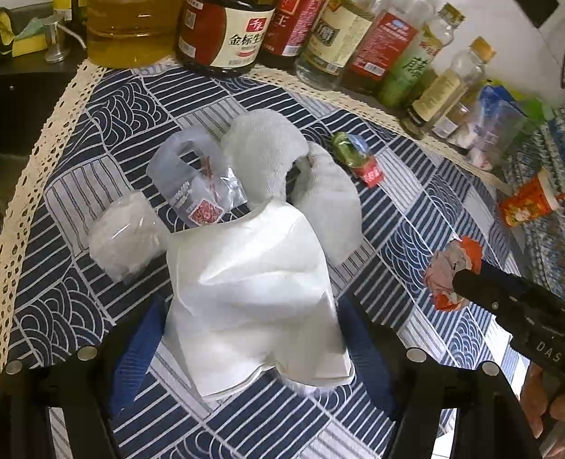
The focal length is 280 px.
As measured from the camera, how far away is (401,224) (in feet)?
1.007

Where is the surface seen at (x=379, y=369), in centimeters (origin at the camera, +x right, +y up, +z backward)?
(3.1, -4.2, -7.4)

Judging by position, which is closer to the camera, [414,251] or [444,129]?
[414,251]

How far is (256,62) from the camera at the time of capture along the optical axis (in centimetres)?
32.7

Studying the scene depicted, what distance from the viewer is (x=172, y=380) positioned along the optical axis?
166 mm

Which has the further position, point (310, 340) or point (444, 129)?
point (444, 129)

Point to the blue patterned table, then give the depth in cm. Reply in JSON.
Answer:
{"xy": [412, 214], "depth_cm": 32.2}

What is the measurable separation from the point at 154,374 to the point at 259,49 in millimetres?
347

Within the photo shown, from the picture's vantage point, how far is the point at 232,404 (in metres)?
0.174

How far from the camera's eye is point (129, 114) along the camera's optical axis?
23.0 cm

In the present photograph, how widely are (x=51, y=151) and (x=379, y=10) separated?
1.249 feet

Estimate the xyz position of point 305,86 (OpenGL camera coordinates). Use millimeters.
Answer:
(35, 191, -341)

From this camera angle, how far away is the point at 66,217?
0.173 metres

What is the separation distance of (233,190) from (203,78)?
0.169m

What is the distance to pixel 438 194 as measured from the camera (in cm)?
36.1

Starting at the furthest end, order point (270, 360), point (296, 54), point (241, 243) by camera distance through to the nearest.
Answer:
1. point (296, 54)
2. point (270, 360)
3. point (241, 243)

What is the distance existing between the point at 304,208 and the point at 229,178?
6.3 cm

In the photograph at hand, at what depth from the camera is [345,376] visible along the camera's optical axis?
0.105 metres
